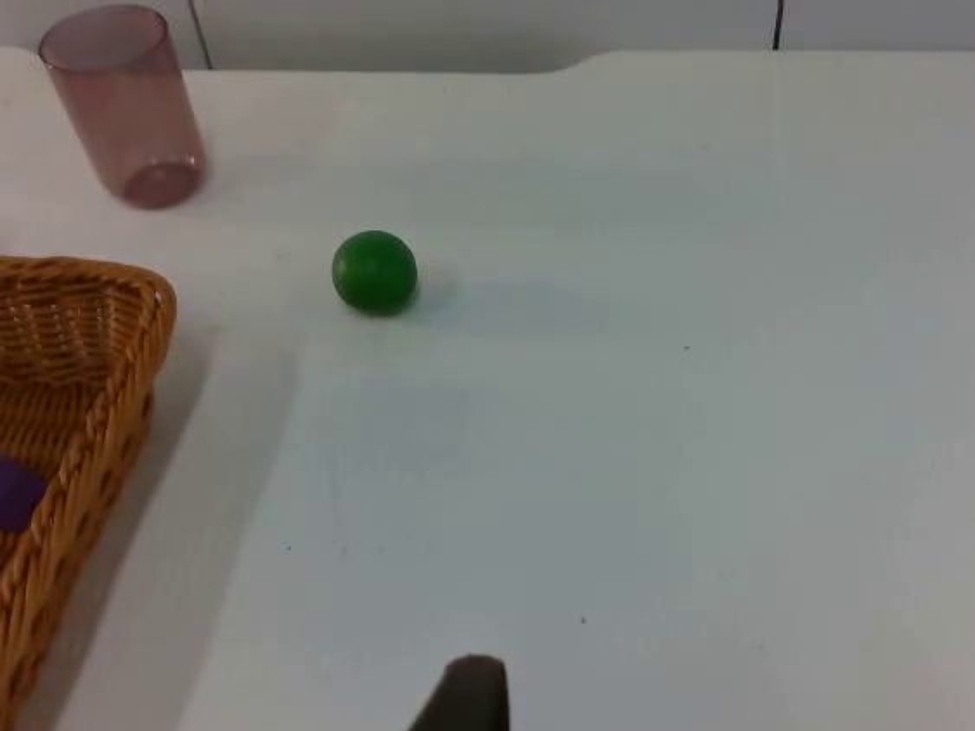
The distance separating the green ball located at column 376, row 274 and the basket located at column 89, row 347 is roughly 147 mm.
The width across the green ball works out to 45 mm.
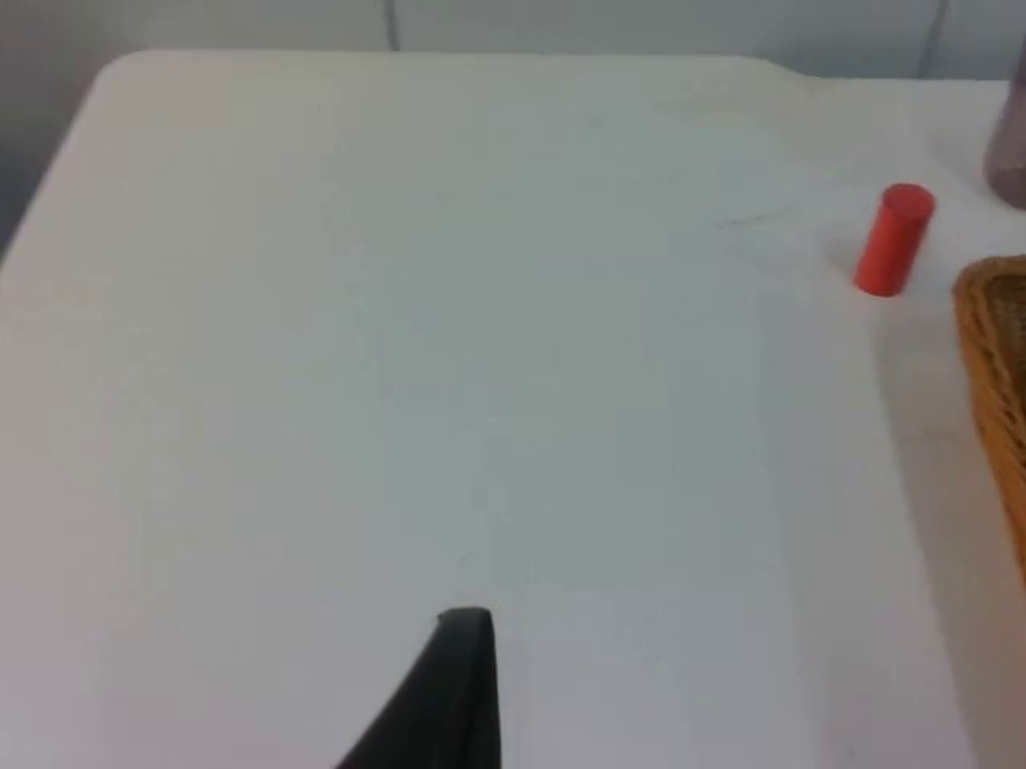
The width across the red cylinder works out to 27 mm.
